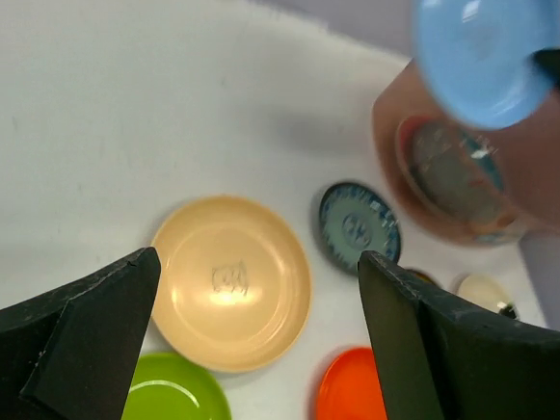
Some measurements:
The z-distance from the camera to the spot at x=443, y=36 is 37.6 centimeters.
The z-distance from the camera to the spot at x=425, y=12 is 36.4 centimeters.
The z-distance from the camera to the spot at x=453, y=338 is 7.1 centimeters.
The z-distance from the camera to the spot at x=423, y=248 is 61.9 centimeters.
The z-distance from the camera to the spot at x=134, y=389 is 34.9 centimeters.
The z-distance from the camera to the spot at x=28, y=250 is 35.5 centimeters.
